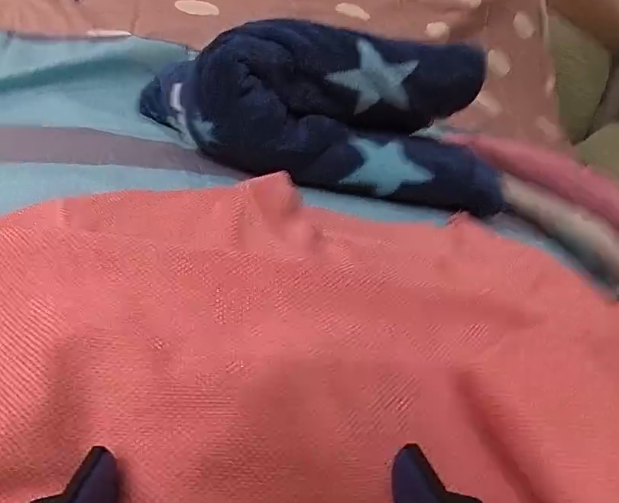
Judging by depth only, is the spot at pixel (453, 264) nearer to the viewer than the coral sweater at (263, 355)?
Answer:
no
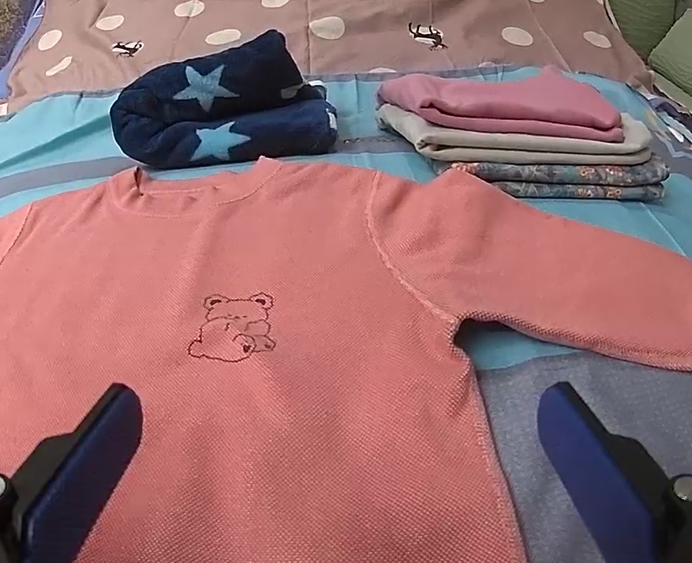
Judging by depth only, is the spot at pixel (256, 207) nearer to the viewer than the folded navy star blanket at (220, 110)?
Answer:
yes
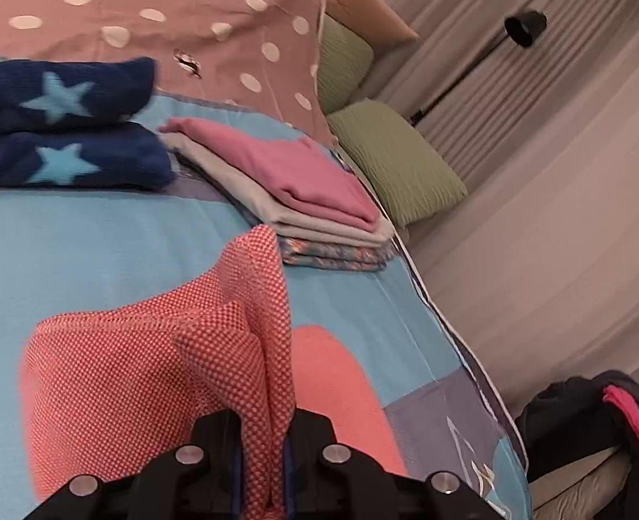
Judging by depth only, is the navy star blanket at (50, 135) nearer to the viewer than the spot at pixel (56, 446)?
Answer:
no
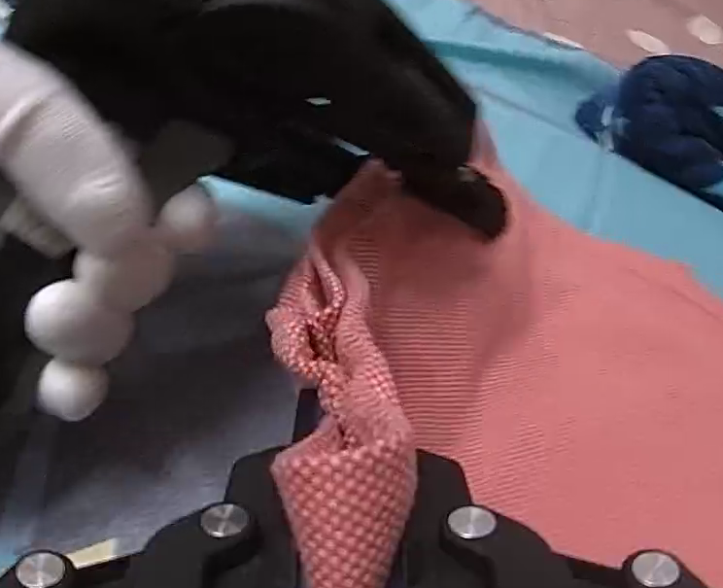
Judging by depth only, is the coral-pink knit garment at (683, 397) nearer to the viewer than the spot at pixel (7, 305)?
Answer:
no
